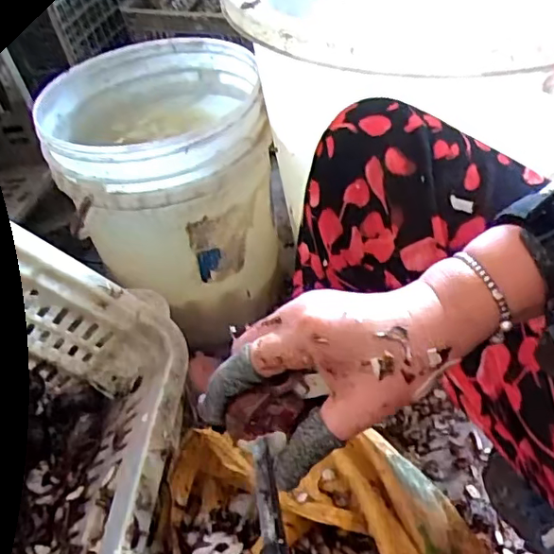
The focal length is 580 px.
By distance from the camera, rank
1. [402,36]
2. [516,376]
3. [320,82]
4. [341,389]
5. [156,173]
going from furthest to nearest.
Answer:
1. [402,36]
2. [156,173]
3. [320,82]
4. [516,376]
5. [341,389]

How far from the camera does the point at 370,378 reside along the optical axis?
0.948 feet

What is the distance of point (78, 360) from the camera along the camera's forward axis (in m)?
0.526

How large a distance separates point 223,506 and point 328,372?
11.19 inches

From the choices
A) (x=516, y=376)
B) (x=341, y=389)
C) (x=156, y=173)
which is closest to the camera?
(x=341, y=389)

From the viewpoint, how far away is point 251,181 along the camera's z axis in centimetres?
74.3

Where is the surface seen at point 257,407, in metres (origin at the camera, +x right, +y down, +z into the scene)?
(-0.010, 0.069, 0.305)

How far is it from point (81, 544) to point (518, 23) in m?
1.117

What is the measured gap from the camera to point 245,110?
27.34 inches

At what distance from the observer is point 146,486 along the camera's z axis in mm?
397

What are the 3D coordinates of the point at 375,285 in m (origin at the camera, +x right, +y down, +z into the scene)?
(0.085, 0.007, 0.497)

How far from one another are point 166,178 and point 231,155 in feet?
0.280

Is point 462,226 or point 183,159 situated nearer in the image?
point 462,226

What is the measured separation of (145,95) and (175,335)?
1.733 ft

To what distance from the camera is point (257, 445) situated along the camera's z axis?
0.314m

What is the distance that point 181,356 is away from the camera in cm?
48.8

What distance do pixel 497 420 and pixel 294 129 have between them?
363mm

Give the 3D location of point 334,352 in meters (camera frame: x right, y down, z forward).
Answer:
(0.029, 0.038, 0.290)

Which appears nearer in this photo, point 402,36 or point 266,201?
point 266,201

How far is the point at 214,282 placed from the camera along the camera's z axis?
0.808 m

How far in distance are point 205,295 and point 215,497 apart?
342 millimetres

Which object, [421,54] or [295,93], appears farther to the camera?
[421,54]

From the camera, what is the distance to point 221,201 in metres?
0.705
